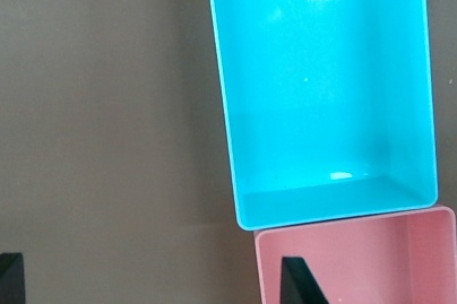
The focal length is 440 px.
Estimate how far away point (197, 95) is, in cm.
59.5
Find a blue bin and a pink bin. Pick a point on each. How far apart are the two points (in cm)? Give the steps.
Blue bin: at (321, 31), depth: about 58.3 cm
Pink bin: at (387, 266), depth: about 61.8 cm
Difference across the image: about 34.4 cm
Depth difference = 61.8 - 58.3 = 3.5 cm
Total distance = sqrt(difference across the image^2 + depth difference^2) = sqrt(34.4^2 + 3.5^2) = 34.6 cm
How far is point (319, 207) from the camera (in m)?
0.541
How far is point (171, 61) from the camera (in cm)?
59.0
